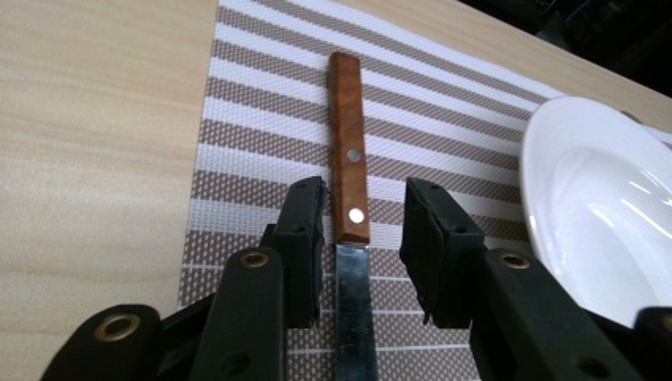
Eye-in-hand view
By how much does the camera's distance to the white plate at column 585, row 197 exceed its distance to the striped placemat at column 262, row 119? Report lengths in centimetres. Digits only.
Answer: 5.8
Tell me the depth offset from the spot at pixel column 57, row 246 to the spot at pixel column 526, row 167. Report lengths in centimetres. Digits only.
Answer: 4.8
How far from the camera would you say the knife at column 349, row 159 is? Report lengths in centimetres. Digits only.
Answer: 13.9
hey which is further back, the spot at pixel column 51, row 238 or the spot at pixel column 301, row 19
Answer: spot at pixel column 301, row 19
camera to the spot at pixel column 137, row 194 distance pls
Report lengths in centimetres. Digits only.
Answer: 11.1
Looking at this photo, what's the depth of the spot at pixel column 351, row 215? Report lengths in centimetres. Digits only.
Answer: 11.7
